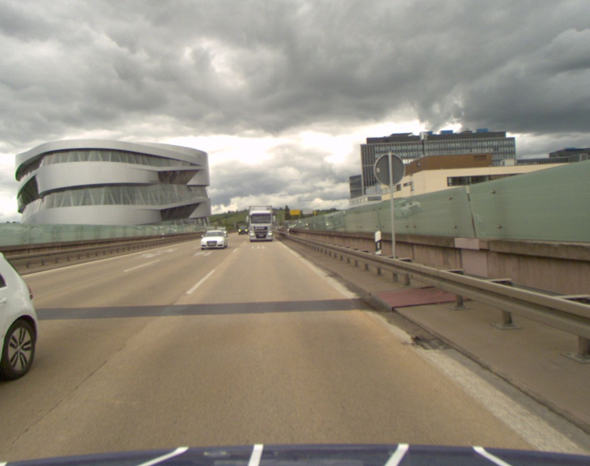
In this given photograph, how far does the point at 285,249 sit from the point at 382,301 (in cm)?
1848

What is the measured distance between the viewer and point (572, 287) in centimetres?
590

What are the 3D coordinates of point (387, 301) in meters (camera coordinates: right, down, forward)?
(1.73, 1.32, 8.51)

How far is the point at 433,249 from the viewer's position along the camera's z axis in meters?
10.4

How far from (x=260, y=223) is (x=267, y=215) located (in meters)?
2.73

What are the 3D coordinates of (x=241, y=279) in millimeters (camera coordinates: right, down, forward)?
(-1778, 1475, 13440)

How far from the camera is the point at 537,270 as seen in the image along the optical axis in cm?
661

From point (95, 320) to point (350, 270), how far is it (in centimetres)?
791

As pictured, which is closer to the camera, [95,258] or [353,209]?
[353,209]

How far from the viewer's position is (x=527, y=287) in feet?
22.7

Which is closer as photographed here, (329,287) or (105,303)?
(105,303)

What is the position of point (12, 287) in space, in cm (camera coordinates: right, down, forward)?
(-313, 60, 447)

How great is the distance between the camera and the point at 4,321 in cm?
411

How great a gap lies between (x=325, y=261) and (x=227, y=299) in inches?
312

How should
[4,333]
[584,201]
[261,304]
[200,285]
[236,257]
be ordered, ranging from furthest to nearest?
[236,257]
[200,285]
[261,304]
[584,201]
[4,333]

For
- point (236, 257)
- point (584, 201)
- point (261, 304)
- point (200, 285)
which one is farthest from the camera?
point (236, 257)

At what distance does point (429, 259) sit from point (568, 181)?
5.00m

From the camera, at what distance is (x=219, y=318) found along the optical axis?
781 centimetres

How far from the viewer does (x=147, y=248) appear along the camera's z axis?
116 ft

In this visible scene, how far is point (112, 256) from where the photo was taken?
25.8 meters

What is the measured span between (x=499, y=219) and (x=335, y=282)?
5.19m

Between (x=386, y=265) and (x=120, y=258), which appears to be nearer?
(x=386, y=265)

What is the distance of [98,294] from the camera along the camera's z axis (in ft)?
36.0
